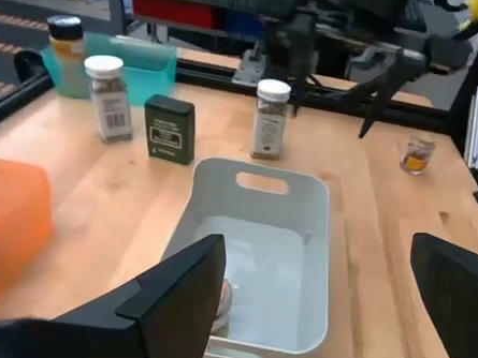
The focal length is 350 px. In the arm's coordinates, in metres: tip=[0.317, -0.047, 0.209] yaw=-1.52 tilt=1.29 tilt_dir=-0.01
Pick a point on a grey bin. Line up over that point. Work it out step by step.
Grey bin: pixel (258, 264)
Where the gripper would land: below the image
Error right in the image ≈ 0.002 m
Error up in the image ≈ 0.176 m
Image right, in the arm's axes = (cos(yaw), sin(yaw)) = (cos(-1.52), sin(-1.52)) = (0.051, -0.999)
Image up, in the arm's axes = (-sin(yaw), cos(yaw)) = (0.999, 0.051)
Move = error right · image right + error up · image up = 0.002 · (0.051, -0.999) + 0.176 · (0.999, 0.051) = (0.176, 0.007) m
New position = tip + move = (0.317, -0.047) + (0.176, 0.007) = (0.493, -0.040) m
Length of the move = √(0.176² + 0.007²) = 0.176 m
Lined up already (within 0.02 m)? 0.176 ≥ 0.02, so no
